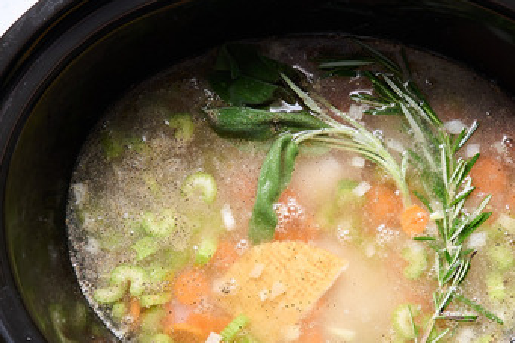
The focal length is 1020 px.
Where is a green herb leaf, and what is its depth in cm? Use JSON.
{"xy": [259, 121], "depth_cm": 55.4}
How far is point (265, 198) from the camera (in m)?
0.545
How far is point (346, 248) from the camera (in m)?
0.554
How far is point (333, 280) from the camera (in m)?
0.549
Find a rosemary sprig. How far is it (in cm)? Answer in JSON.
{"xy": [435, 185], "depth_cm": 54.8}
